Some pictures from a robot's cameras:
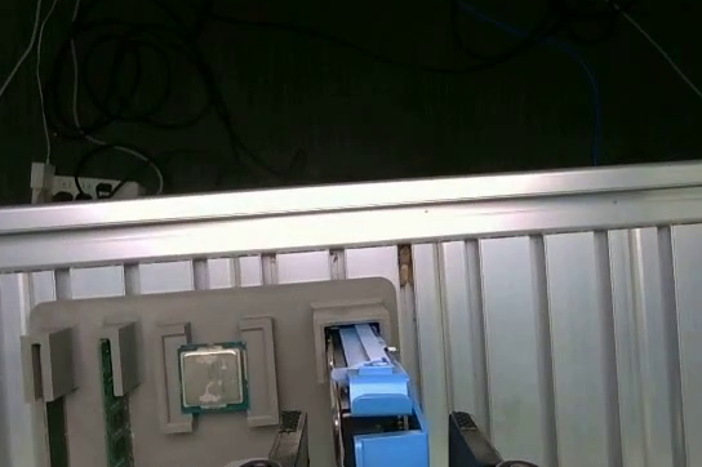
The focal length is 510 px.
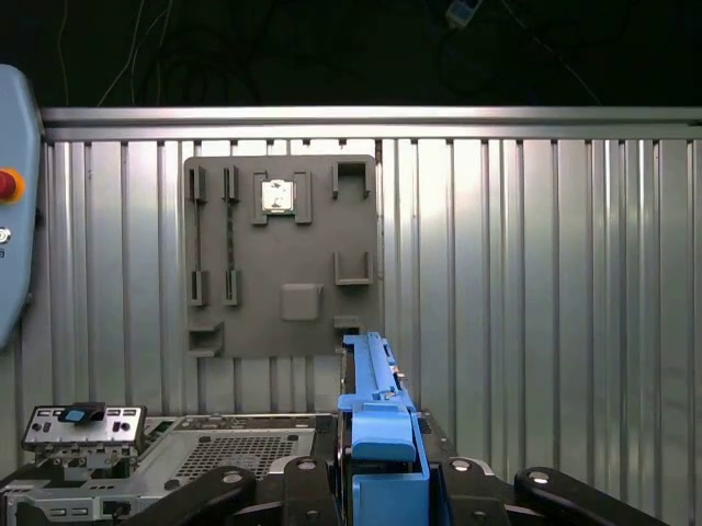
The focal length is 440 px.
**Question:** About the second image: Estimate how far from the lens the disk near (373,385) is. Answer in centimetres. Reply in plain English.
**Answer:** Maybe 17 centimeters.

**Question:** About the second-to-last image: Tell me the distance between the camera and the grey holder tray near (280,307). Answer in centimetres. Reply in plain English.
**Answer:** Somewhere near 29 centimeters.

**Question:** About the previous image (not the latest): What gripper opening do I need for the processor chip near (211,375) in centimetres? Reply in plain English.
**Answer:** roughly 4 centimeters

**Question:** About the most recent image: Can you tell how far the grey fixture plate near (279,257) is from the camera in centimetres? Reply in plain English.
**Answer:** It's 47 centimeters away.

